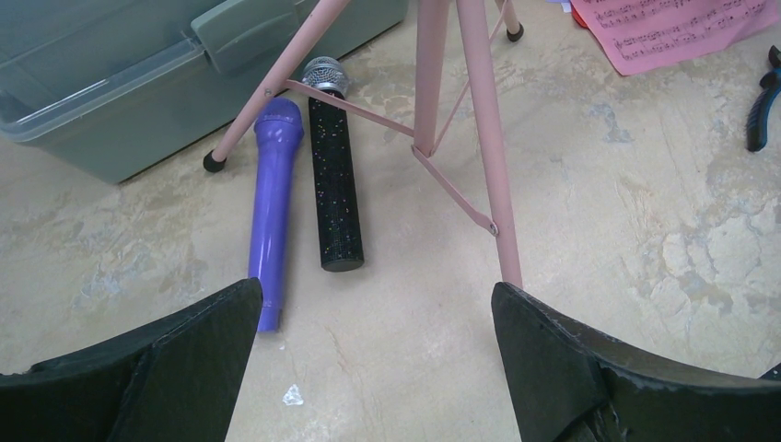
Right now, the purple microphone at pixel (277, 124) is 29 centimetres from the gripper tips.
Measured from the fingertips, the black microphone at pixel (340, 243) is 21 centimetres away.
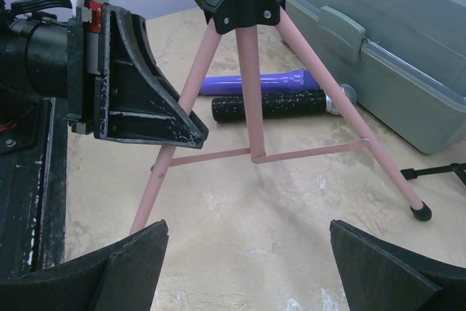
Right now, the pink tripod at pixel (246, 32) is 17 centimetres from the gripper tips.
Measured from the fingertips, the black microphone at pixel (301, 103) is 34 centimetres away.
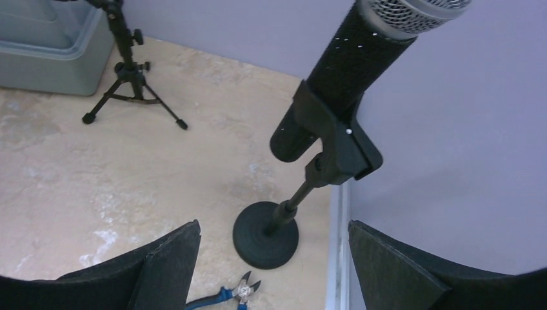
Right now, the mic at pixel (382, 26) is 11 centimetres from the gripper tips.
